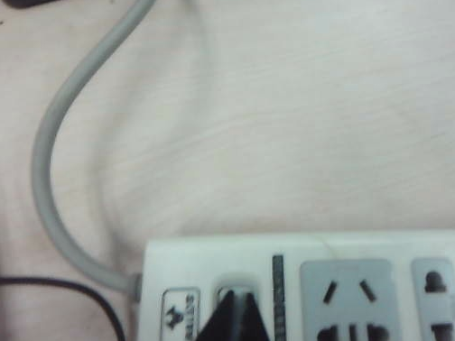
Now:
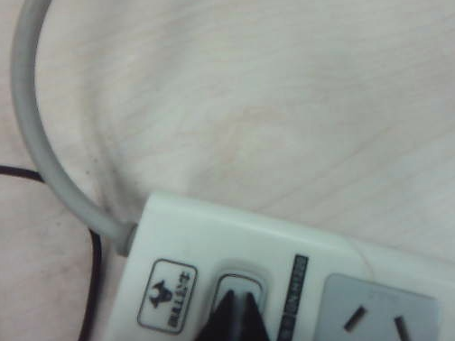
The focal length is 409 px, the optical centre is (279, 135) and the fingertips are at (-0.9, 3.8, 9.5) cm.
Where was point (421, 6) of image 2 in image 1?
[404, 128]
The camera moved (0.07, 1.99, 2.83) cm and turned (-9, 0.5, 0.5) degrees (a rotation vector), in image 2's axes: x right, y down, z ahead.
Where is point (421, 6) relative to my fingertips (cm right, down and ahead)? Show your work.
Match in image 1: (404, 128)
Lens distortion: small
Without the rotation = (404, 128) rotated by (9, -0.5, -0.5) degrees = (402, 62)
Shift in y = 62 − 6 = 56 px
Pixels from centre = 62 − 135 = -73 px
Depth = (focal length × move down − pixels from centre × move ahead) / shift = (409 × 1.99 − (-73) × 2.83) / 56 = (813.91 − (-206.59)) / 56 = 1020.5 / 56 = 18.2 cm
Right of the camera = (x − centre x) × depth / focal length = (421 − 279) × 18.2 / 409 = 6.3 cm
Down from the camera = (y − centre y) × depth / focal length = (6 − 135) × 18.2 / 409 = -5.7 cm
Offset = (right, down, depth) − fingertips = (6.3, -5.7, 18.2) − (-0.9, 3.8, 9.5) = (7.2, -9.5, 8.7) cm
Would closing now pinch that exact spot? no
